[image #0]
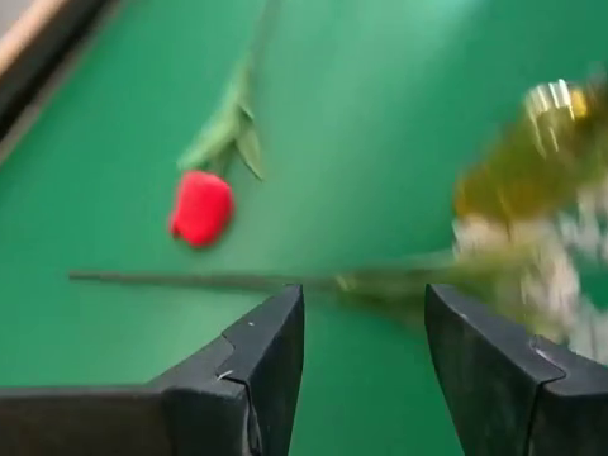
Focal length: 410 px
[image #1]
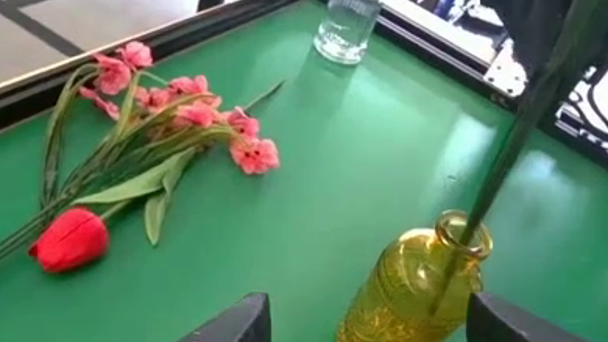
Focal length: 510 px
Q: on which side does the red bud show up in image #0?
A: left
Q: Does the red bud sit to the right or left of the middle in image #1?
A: left
